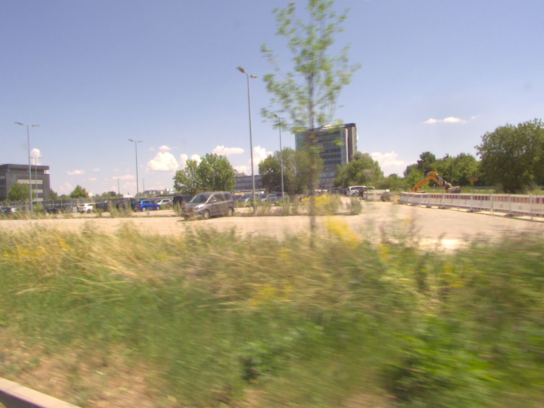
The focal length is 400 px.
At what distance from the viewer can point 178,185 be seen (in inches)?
2961

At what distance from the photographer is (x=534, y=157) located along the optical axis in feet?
131

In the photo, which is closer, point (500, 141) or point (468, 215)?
point (468, 215)

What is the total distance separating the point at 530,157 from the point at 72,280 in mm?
43946

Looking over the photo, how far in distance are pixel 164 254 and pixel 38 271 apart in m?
1.99

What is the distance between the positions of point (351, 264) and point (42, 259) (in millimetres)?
5221

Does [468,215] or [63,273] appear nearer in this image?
[63,273]

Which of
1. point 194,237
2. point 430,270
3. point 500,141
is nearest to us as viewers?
point 430,270

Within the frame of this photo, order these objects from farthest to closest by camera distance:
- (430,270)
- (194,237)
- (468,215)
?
1. (468,215)
2. (194,237)
3. (430,270)

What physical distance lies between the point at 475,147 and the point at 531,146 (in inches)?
247

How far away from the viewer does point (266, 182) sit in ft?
215

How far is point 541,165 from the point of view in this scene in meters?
38.7

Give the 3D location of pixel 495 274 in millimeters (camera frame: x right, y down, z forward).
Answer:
(2107, 640, 3781)

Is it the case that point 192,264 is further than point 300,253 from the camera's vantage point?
Yes

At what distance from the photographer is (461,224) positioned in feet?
56.4

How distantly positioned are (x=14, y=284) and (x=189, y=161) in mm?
72265

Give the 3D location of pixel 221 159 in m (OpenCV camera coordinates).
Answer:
(-9.17, -7.73, 72.86)

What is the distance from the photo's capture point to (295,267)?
4610 millimetres

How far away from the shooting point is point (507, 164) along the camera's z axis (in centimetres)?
4036

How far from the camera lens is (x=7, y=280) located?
21.1ft

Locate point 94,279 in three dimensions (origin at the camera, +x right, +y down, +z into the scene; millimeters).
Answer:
(-2608, 1061, 5871)

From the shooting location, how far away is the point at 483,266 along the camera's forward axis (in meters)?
4.35

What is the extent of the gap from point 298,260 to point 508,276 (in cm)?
221
